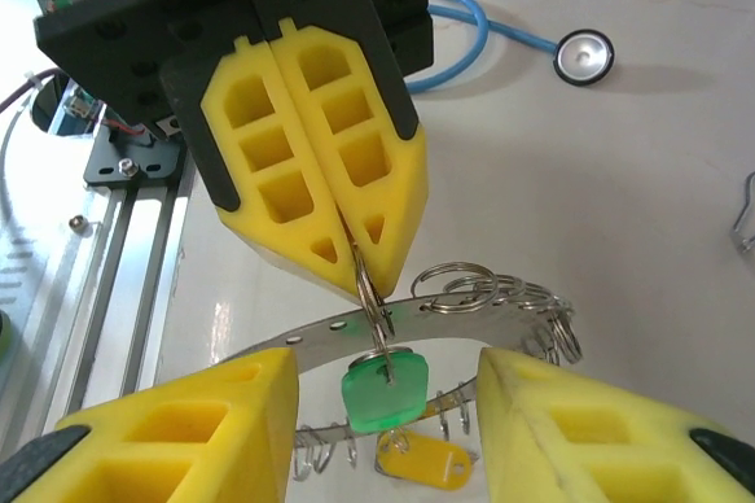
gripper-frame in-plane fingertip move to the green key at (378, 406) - Left by 0.1 inches, down by 0.9 inches.
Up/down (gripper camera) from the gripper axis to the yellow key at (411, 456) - Down.
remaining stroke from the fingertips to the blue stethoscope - 13.5 inches.
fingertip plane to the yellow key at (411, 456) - 4.0 inches.
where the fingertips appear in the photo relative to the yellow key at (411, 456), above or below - Above.
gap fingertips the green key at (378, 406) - 1.1 inches.
